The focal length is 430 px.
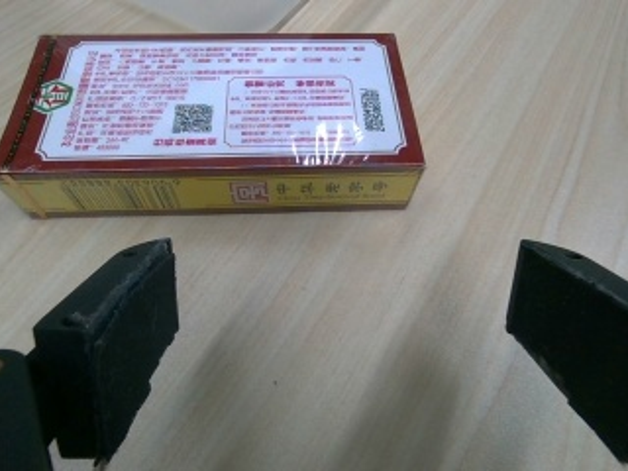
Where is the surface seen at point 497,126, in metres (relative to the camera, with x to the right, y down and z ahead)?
(0.068, -0.041, 0.160)

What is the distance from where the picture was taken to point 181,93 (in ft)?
0.42

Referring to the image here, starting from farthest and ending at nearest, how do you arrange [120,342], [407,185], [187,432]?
[407,185]
[187,432]
[120,342]

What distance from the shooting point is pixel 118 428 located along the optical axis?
0.219 ft

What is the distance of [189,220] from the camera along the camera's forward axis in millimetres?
135

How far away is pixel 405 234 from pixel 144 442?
0.308ft

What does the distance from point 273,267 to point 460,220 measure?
0.06 metres

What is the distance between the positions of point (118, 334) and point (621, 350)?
3.12 inches

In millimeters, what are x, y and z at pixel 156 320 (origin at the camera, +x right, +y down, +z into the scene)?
(-30, 16, 81)

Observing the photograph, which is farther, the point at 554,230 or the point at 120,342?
the point at 554,230

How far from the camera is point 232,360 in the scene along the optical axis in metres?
0.12

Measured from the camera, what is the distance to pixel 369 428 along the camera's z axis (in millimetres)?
109

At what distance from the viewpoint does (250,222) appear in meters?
0.14

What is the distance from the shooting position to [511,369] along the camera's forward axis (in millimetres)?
117

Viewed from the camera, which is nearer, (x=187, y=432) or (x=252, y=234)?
(x=187, y=432)

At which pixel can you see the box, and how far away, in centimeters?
(210,122), 12.3 centimeters

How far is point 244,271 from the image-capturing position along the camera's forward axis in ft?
0.42

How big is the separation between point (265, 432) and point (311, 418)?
0.01 m
